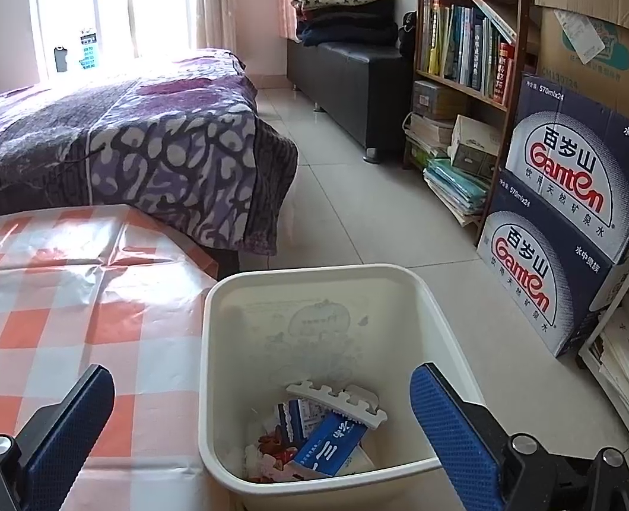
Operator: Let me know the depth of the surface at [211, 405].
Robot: Roughly 25.0 cm
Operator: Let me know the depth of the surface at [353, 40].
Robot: Roughly 150.1 cm
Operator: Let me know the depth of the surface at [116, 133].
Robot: Roughly 50.3 cm
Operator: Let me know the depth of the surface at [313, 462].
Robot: Roughly 37.3 cm
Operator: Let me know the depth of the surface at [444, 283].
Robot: Roughly 78.6 cm
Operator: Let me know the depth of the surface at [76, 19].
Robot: Roughly 178.4 cm
